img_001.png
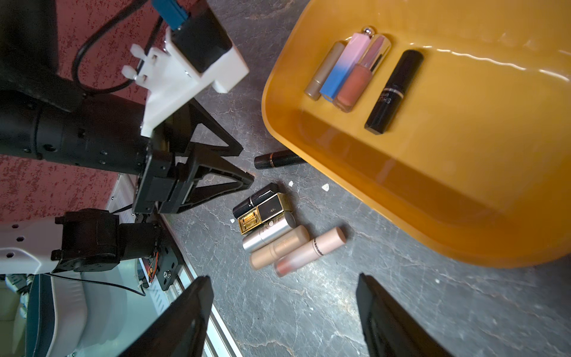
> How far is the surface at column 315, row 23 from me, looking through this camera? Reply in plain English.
The distance between the lens and the surface at column 315, row 23 is 221mm.
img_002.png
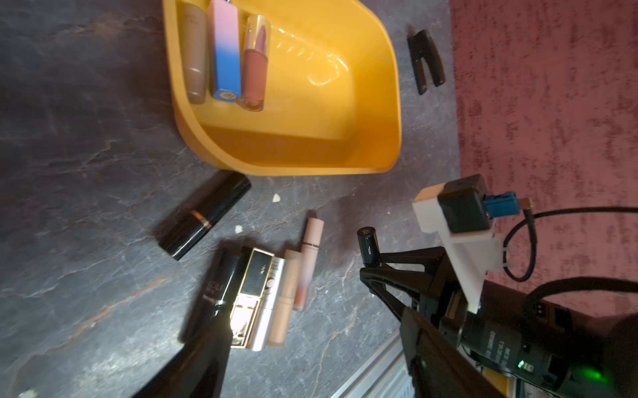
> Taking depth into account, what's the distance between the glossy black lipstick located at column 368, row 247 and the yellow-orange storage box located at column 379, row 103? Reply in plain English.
The Euclidean distance from the glossy black lipstick located at column 368, row 247 to the yellow-orange storage box located at column 379, row 103 measures 175mm.
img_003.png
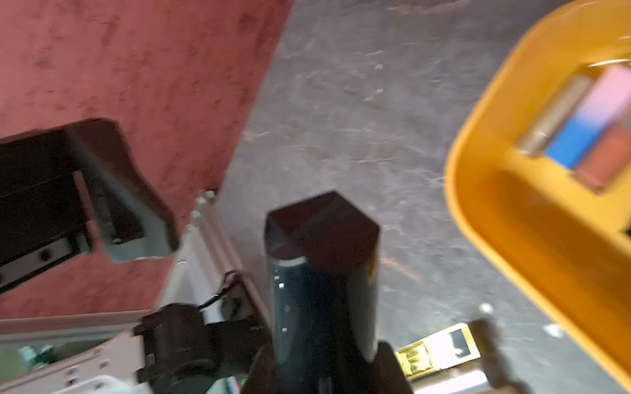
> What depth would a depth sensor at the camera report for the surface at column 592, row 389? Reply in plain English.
The camera sees the surface at column 592, row 389 at a depth of 253mm.
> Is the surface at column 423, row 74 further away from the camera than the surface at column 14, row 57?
nope
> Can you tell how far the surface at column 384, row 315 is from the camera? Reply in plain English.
Along the camera's viewing axis, the surface at column 384, row 315 is 384mm out.
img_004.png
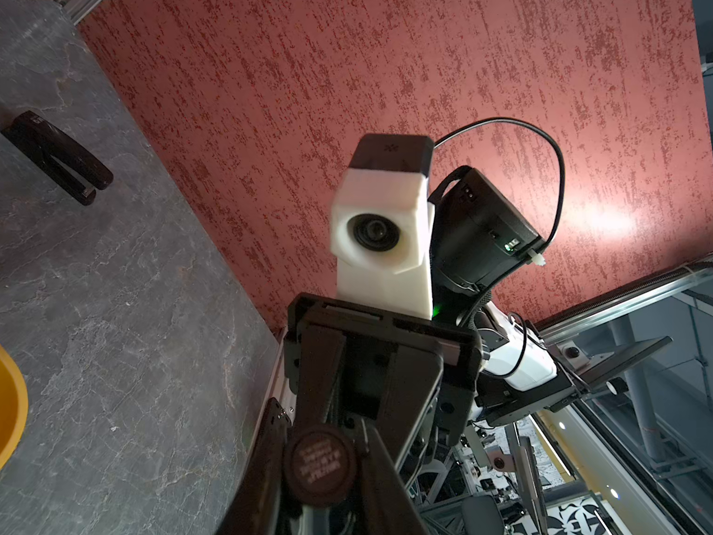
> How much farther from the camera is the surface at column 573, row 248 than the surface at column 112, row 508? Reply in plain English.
With the surface at column 112, row 508 set to zero depth, the surface at column 573, row 248 sits at 484mm.
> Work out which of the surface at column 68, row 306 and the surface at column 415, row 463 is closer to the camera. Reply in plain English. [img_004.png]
Between the surface at column 68, row 306 and the surface at column 415, row 463, the one closer to the camera is the surface at column 415, row 463.
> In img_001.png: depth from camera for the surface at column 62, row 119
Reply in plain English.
Along the camera's viewing axis, the surface at column 62, row 119 is 131mm out.
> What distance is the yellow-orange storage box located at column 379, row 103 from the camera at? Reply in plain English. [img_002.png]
The camera is separated from the yellow-orange storage box located at column 379, row 103 by 292mm.
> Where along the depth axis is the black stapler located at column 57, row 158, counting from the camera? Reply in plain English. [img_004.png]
The range from the camera to the black stapler located at column 57, row 158 is 328mm.
